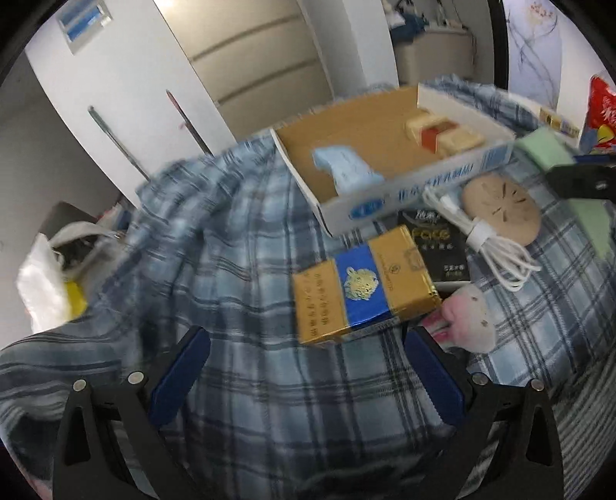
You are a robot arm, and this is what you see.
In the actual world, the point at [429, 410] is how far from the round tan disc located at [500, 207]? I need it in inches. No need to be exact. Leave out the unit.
7

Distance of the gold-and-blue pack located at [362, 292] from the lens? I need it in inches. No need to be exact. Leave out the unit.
5

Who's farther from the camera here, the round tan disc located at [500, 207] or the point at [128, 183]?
point at [128, 183]

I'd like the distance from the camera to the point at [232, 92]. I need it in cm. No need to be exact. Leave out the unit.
79

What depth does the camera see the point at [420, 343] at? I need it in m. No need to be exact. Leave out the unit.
0.09

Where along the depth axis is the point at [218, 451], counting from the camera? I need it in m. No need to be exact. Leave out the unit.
0.12

